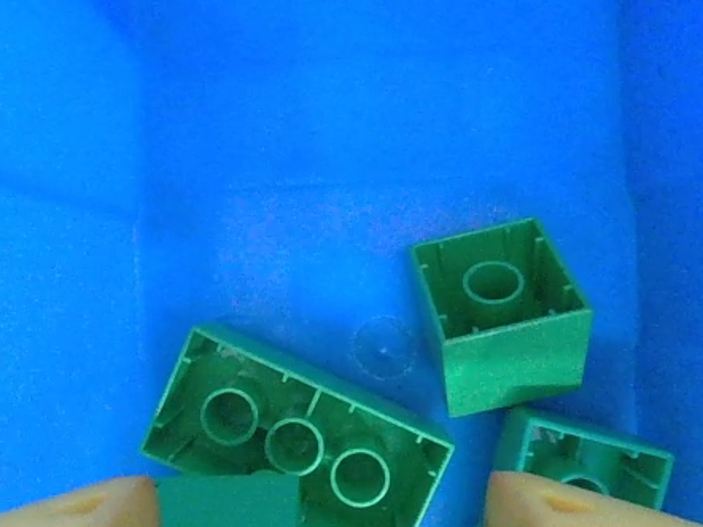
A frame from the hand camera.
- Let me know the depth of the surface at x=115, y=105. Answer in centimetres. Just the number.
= 14.3
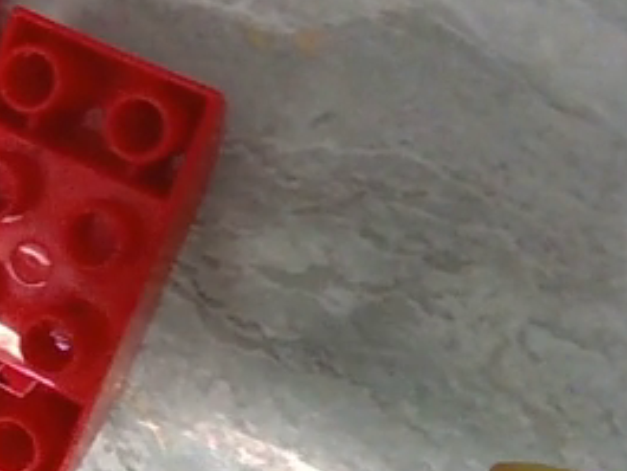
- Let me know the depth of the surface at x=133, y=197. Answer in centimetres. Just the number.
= 12.1
